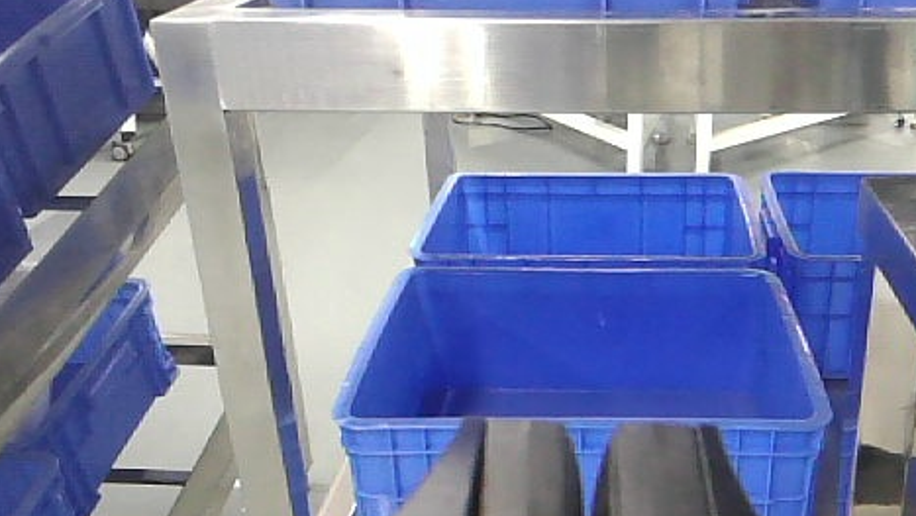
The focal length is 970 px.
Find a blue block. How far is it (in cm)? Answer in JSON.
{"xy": [609, 220], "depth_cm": 136.8}
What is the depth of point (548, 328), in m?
1.083
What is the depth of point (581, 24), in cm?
59.4
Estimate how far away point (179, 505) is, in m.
1.175
